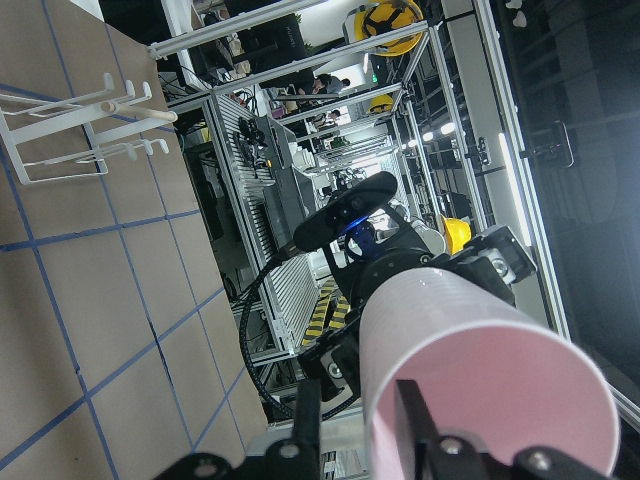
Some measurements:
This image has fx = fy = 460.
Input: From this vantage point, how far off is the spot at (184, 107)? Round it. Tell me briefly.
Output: The spot at (184, 107) sits 194 centimeters from the camera.
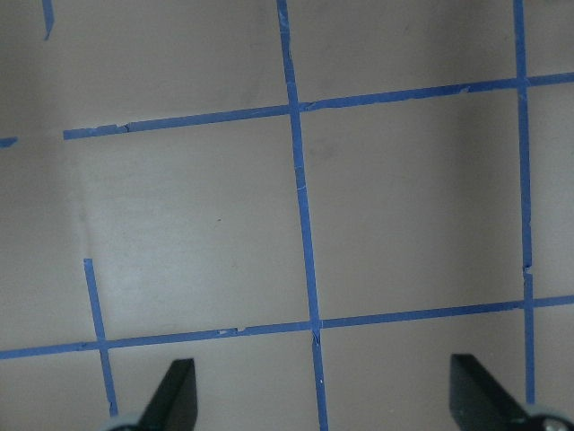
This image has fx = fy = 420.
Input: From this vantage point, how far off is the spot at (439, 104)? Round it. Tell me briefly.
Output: The spot at (439, 104) sits 44 centimeters from the camera.
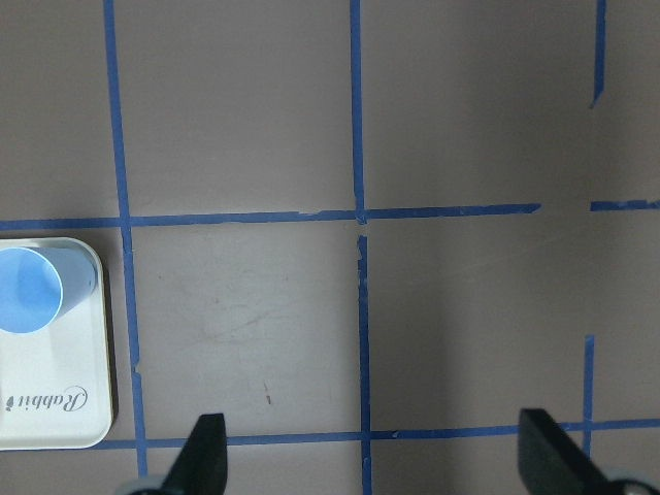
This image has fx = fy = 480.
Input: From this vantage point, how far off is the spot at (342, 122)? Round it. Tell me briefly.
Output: The spot at (342, 122) sits 48 centimeters from the camera.
